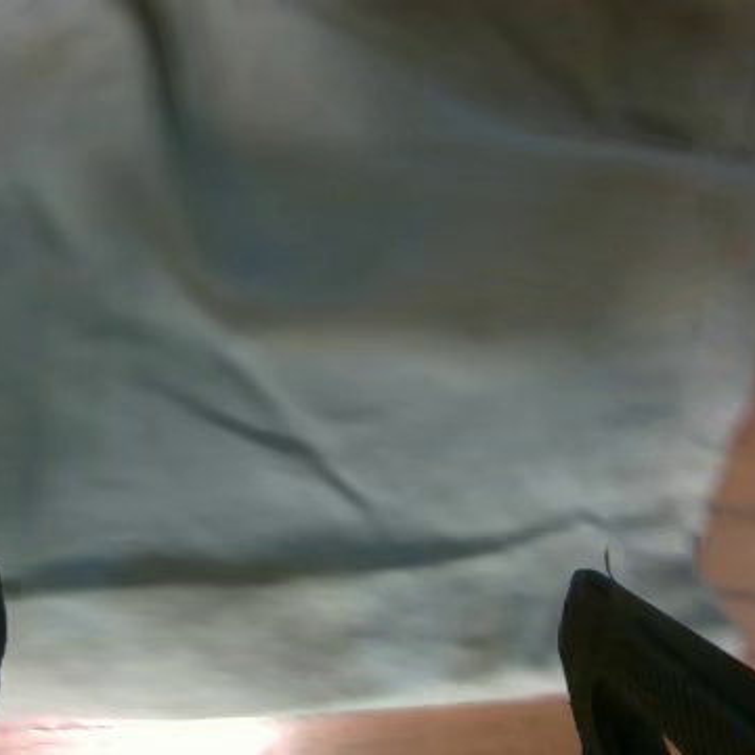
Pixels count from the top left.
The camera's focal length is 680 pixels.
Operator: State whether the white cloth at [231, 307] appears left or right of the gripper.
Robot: left
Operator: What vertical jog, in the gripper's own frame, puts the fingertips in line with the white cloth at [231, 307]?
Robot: 2.5 centimeters up
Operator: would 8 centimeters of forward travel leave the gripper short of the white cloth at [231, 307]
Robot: no
